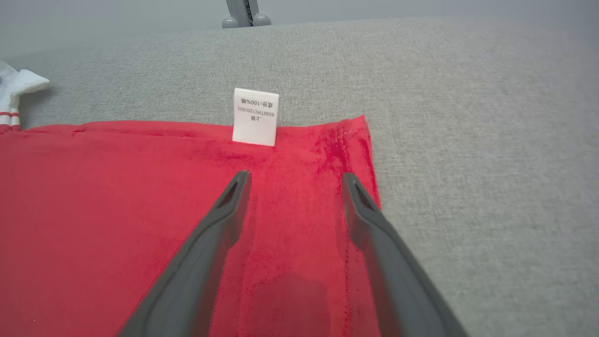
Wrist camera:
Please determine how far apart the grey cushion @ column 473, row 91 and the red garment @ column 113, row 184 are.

248 millimeters

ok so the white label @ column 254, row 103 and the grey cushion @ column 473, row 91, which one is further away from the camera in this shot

the grey cushion

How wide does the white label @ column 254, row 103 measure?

25 millimeters

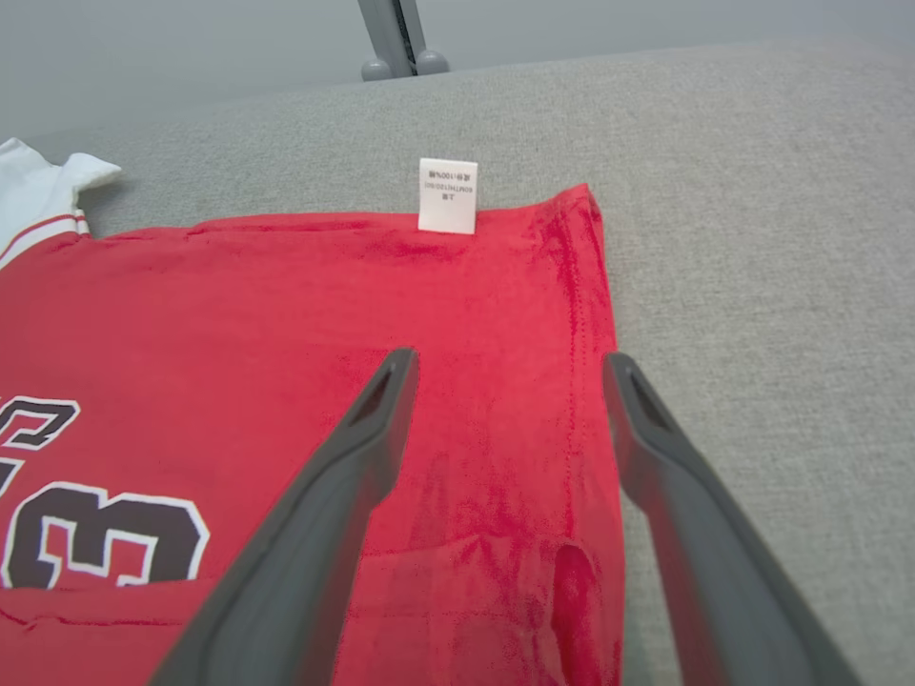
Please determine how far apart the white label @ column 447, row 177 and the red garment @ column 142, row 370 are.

151 millimeters

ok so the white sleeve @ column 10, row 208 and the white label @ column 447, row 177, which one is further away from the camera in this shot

the white sleeve

